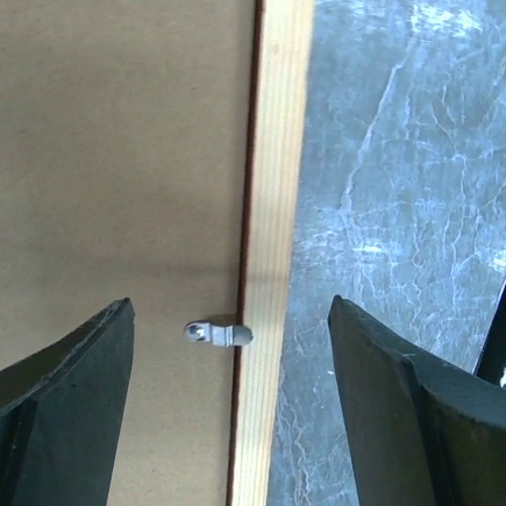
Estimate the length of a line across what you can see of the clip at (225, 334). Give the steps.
True size ≈ 2.4 cm
Edge pixels: (184, 329), (253, 338)
Apparent size = √((253 − 184)² + (338 − 329)²) = 70 px
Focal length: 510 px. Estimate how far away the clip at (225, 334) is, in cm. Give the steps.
Distance = focal length × true size ÷ apparent size = 510 × 2.4 ÷ 70 = 17.5 cm
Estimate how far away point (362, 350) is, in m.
0.118
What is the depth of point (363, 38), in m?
0.160
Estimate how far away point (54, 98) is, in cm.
14.3
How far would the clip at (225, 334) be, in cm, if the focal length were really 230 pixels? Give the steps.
Distance = focal length × true size ÷ apparent size = 230 × 2.4 ÷ 70 = 7.9 cm
